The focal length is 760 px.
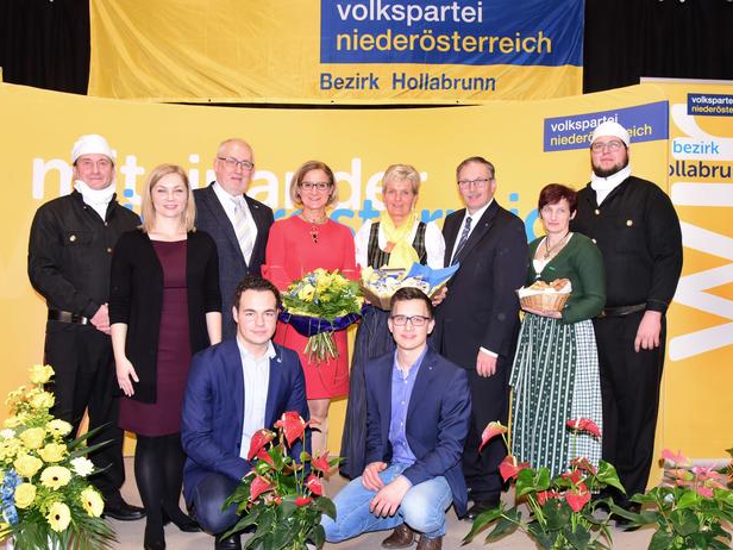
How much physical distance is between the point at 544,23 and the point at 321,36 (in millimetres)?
1632

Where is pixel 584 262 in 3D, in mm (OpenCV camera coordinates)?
(1034, -59, 3587)

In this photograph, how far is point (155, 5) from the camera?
545 centimetres

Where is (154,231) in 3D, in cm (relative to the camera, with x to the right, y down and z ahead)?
(-93, -19, 333)

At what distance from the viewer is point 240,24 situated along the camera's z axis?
217 inches

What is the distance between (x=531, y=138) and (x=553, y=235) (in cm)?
143

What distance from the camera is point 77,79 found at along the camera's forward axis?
6140mm

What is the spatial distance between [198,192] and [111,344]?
0.93m

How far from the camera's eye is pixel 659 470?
14.8 ft

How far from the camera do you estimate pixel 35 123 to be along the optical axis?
4.71 m

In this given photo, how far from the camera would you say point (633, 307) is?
3.79 m

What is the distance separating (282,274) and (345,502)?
4.12ft

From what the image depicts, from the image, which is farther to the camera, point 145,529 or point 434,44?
point 434,44

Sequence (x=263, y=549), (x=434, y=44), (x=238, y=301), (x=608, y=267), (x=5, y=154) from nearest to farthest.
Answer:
(x=263, y=549) → (x=238, y=301) → (x=608, y=267) → (x=5, y=154) → (x=434, y=44)

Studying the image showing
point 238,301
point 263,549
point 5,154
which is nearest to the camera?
point 263,549

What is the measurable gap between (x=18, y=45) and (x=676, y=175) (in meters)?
5.12

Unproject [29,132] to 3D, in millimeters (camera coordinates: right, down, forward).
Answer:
(-2089, -881, 4702)

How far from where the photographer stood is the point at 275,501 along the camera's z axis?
7.95ft

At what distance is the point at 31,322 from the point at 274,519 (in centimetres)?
302

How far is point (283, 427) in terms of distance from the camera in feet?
8.09

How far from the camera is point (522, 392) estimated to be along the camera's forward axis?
3.74m

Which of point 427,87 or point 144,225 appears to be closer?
point 144,225

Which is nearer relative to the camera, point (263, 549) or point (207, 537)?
point (263, 549)
